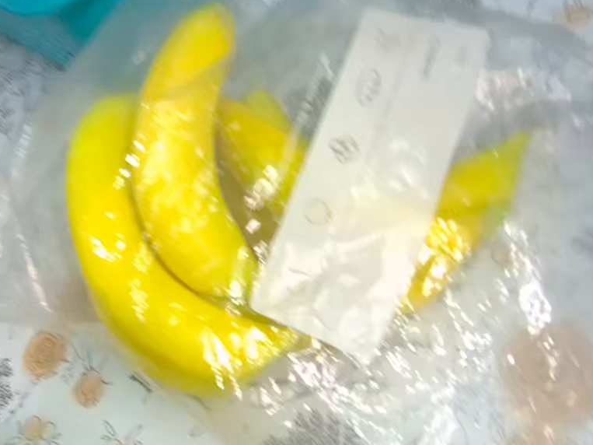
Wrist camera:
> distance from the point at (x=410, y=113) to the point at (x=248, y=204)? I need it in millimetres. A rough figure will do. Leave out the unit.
72
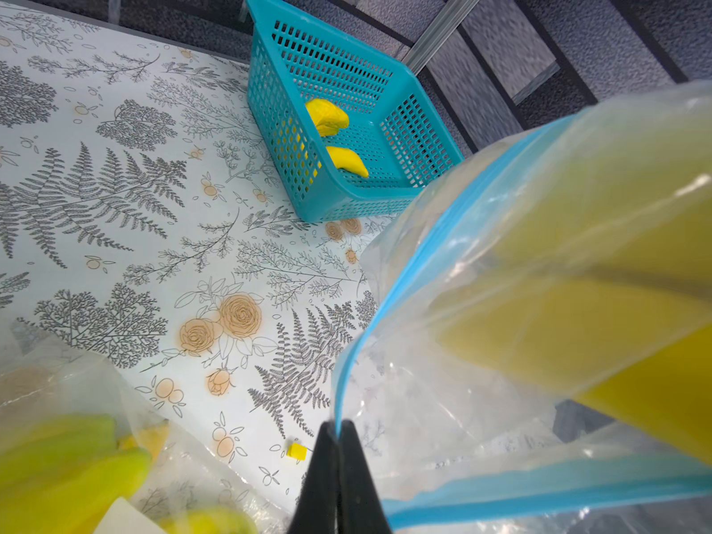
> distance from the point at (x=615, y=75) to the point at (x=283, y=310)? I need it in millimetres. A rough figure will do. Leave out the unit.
623
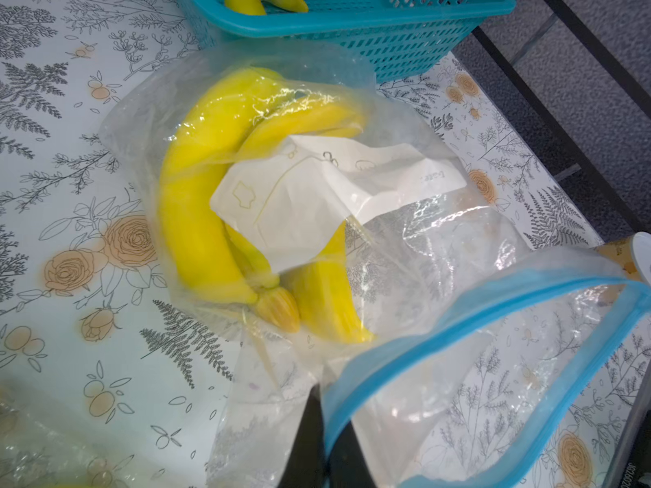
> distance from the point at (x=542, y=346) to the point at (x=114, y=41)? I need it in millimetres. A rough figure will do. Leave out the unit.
499
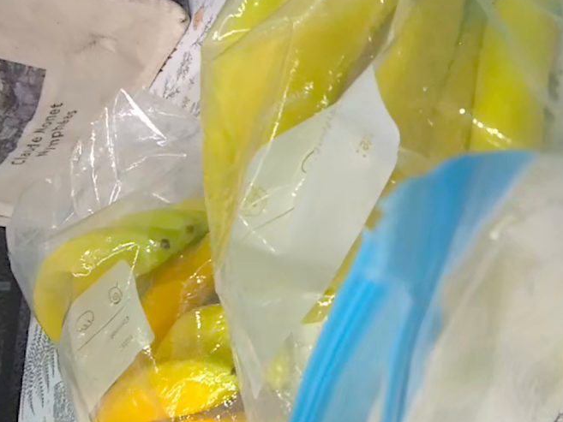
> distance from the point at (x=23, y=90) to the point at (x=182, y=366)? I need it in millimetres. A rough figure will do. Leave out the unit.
328
